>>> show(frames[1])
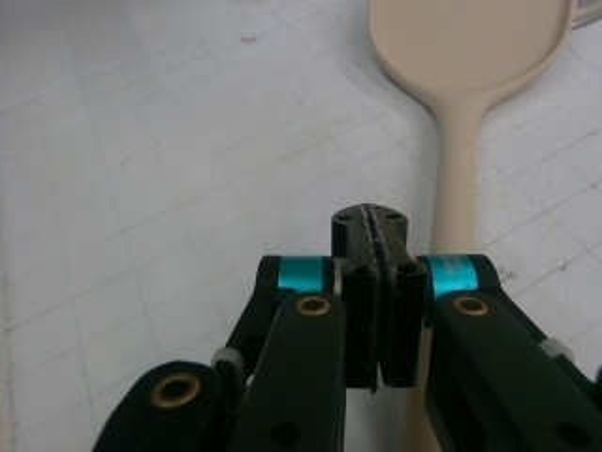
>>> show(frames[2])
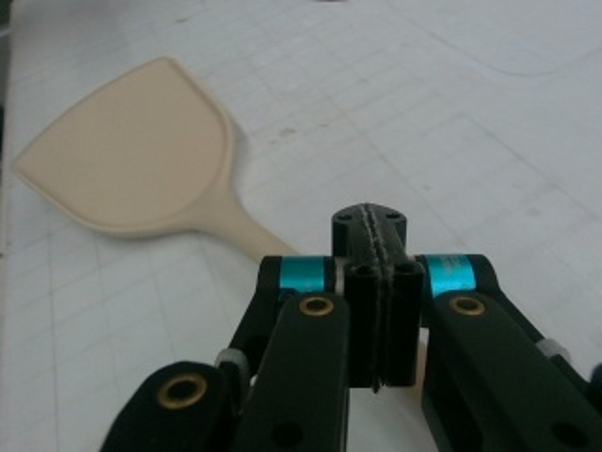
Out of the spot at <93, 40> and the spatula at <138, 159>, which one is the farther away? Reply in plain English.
The spot at <93, 40> is further.
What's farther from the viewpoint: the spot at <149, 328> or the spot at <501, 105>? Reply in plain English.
The spot at <501, 105>, it's more distant.
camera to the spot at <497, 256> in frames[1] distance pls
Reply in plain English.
About 5 inches from the camera.
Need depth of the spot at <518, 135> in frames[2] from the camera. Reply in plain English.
That's 7 inches.
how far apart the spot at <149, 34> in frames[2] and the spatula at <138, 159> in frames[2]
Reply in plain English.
About 6 inches, straight-line.
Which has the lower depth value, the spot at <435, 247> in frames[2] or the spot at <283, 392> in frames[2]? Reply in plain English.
Closer: the spot at <283, 392> in frames[2]
